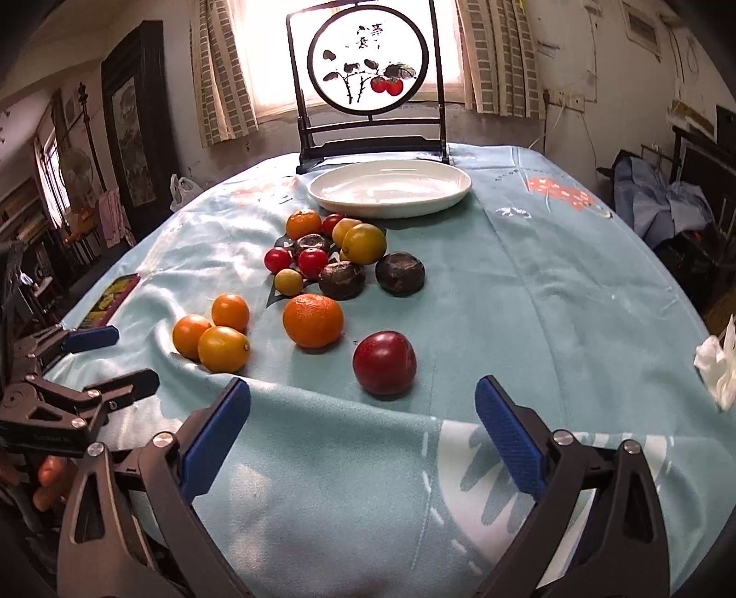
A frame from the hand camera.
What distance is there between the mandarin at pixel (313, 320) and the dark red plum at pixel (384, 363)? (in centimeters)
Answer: roughly 6.4 cm
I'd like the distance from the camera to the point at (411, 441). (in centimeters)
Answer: roughly 12.7 cm
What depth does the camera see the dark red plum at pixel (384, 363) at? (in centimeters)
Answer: roughly 15.6 cm
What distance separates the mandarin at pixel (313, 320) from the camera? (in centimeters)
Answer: roughly 19.4 cm
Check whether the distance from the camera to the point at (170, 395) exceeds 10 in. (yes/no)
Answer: no
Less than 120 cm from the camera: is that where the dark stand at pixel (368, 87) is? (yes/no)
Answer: yes
